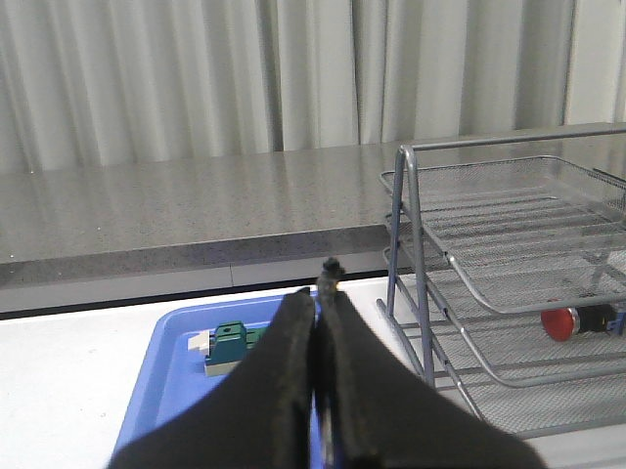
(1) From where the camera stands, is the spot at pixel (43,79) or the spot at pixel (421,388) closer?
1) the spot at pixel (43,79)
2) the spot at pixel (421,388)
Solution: 2) the spot at pixel (421,388)
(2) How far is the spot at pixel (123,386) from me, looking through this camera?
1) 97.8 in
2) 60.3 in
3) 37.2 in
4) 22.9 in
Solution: 4) 22.9 in
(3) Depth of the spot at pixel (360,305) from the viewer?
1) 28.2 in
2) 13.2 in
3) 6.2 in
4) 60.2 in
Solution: 1) 28.2 in
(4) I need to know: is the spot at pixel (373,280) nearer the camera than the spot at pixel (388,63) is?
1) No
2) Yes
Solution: 2) Yes
